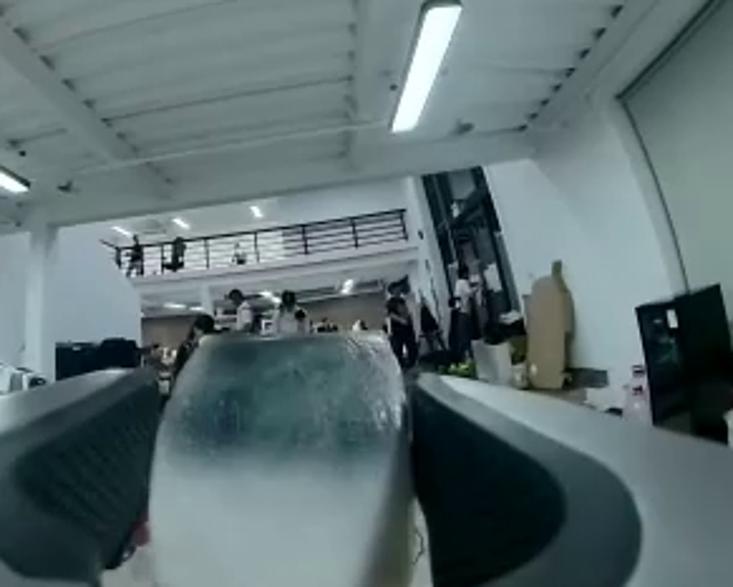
Does point column 608, row 391 fall at a range of less than 6 m from the camera? Answer yes or no.
yes

Is the gap between the camera and point column 39, row 165 smaller than 1.4 m? Answer yes or no.
no

What distance separates point column 615, row 187 from point column 39, row 165 (meters)? Answer in a sentence.
The direct distance between point column 615, row 187 and point column 39, row 165 works out to 5.15 m.

Tell me the distance from the camera to point column 625, row 250. (Unit: meters) Answer in a sentence.
From the viewpoint of this photo, point column 625, row 250 is 3.08 m away.

